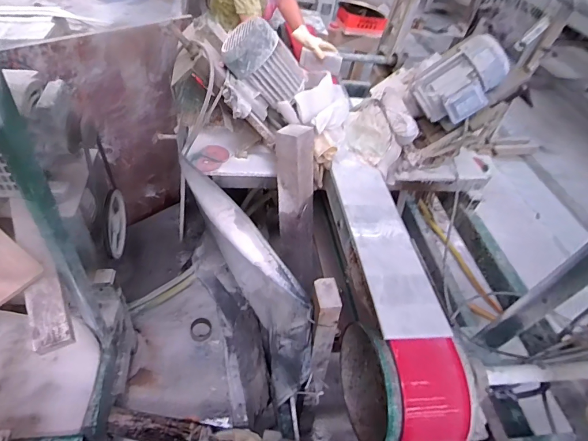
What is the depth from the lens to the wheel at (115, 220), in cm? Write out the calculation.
Edges: (116, 189), (115, 259)
Real span parallel to the image plane ≈ 21.4 cm
Span in the image = √((116 − 115)² + (259 − 189)²) = 70 px
Focal length ≈ 370 px
Distance = focal length × real span / span in the image = 370 × 21.4 / 70 = 113.1 cm
